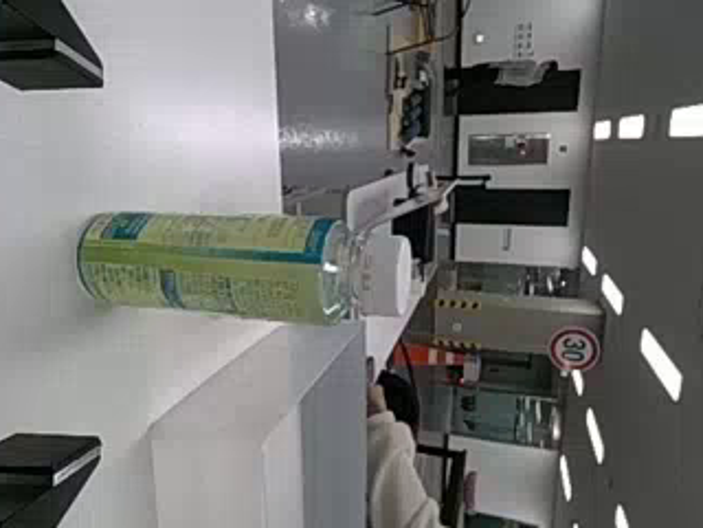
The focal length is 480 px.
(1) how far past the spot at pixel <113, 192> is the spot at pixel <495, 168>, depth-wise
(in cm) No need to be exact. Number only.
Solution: 820
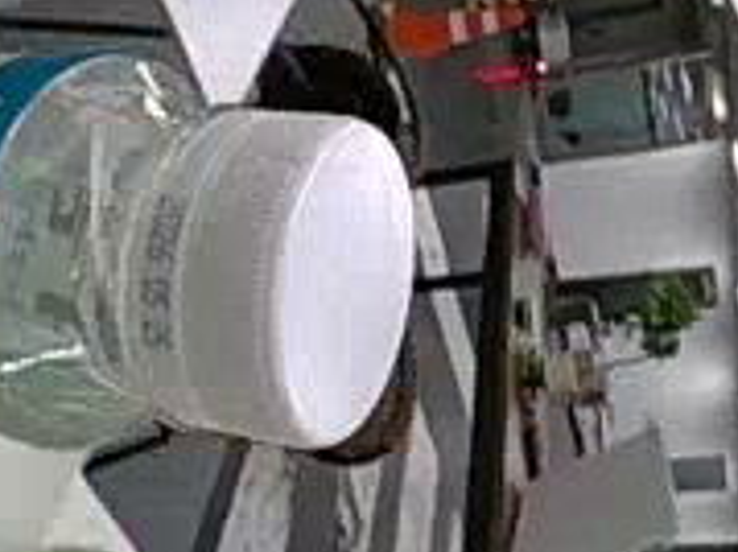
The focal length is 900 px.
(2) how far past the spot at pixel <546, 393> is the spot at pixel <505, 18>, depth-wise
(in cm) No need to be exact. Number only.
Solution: 301
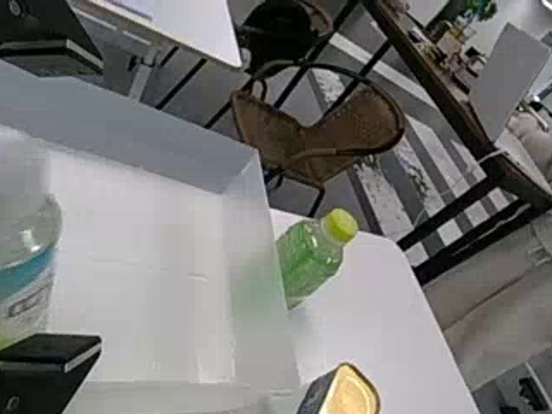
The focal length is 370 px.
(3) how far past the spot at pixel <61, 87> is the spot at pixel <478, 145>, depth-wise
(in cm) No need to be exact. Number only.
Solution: 64
